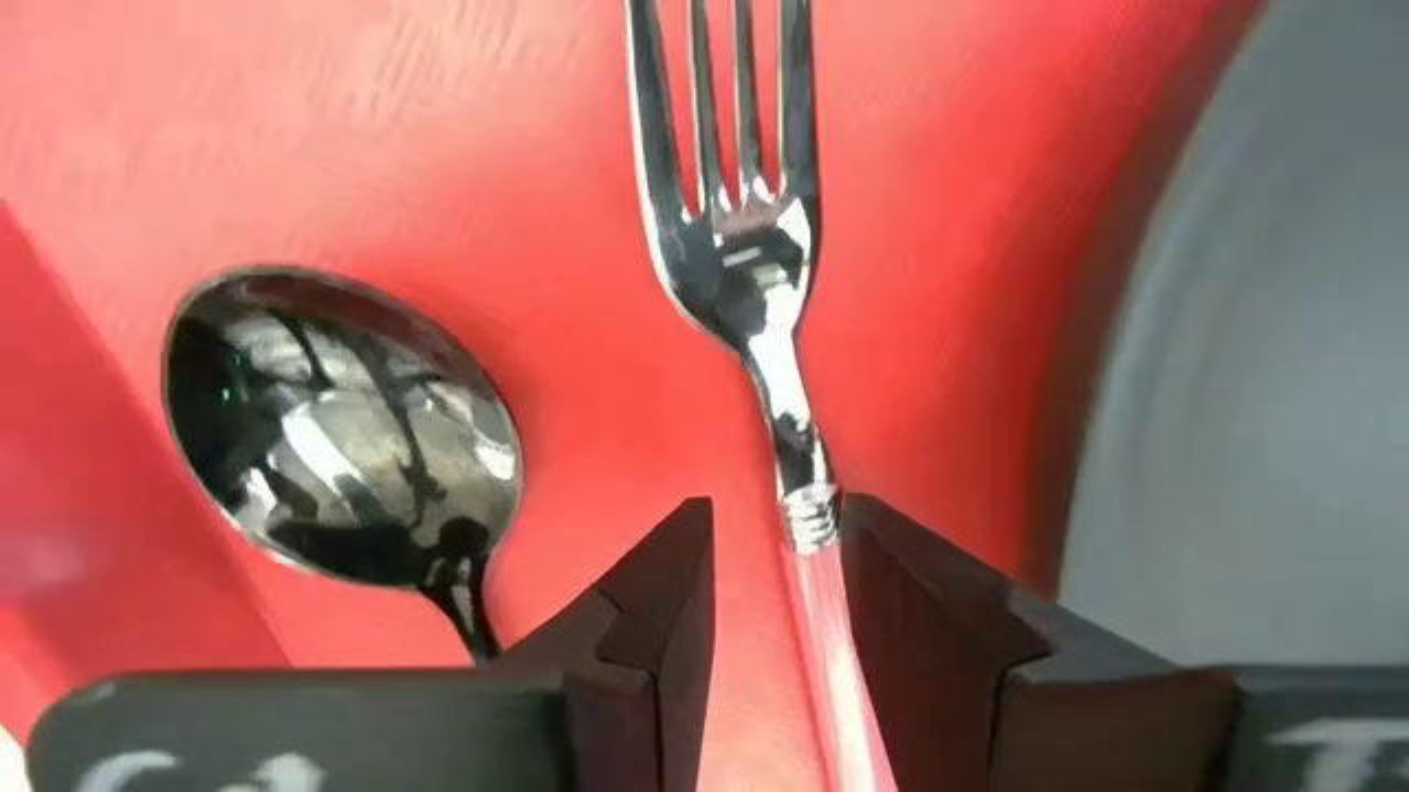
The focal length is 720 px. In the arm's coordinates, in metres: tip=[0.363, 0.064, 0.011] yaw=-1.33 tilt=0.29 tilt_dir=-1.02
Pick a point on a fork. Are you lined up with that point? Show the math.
Fork: at (749, 287)
Where the gripper would land: (748, 494)
Offset right in the picture ≈ -0.002 m
Offset up in the picture ≈ 0.035 m
Picture right, in the arm's axes = (cos(yaw), sin(yaw)) = (cos(-1.33), sin(-1.33)) = (0.238, -0.971)
Picture up, in the arm's axes = (-sin(yaw), cos(yaw)) = (0.971, 0.238)
Move = offset right * picture right + offset up * picture up = -0.002 * (0.238, -0.971) + 0.035 * (0.971, 0.238) = (0.034, 0.010) m
Target = tip + move = (0.363, 0.064) + (0.034, 0.010) = (0.397, 0.074) m
Distance to move = sqrt(0.034^2 + 0.010^2) = 0.035 m
Lined up (within 0.02 m)? 0.035 >= 0.02, so no
